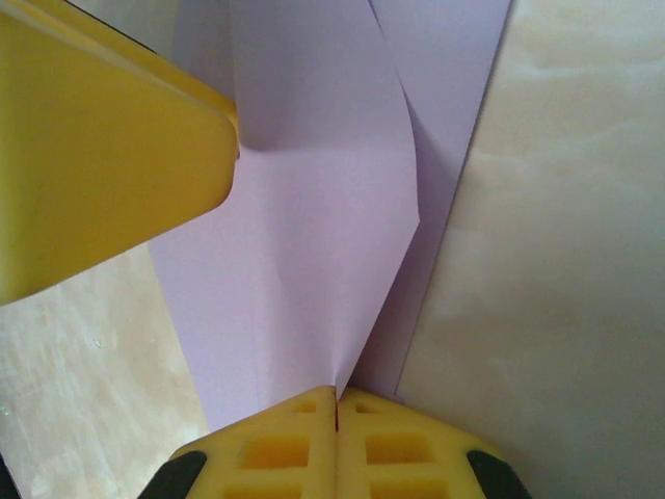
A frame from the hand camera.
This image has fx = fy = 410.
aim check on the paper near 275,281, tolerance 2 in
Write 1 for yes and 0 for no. 1
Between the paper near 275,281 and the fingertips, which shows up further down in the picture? the fingertips
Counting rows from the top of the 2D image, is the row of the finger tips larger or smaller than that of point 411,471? smaller
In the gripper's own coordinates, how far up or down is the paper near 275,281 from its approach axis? up: 0.9 in
